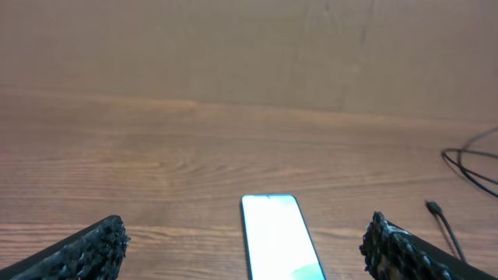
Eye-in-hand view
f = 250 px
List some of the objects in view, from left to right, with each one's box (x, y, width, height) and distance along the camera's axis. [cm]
white smartphone: [241, 194, 85, 86]; 28.0 cm
black cable: [426, 201, 40, 61]; 36.2 cm
black cable: [441, 127, 57, 71]; 45.8 cm

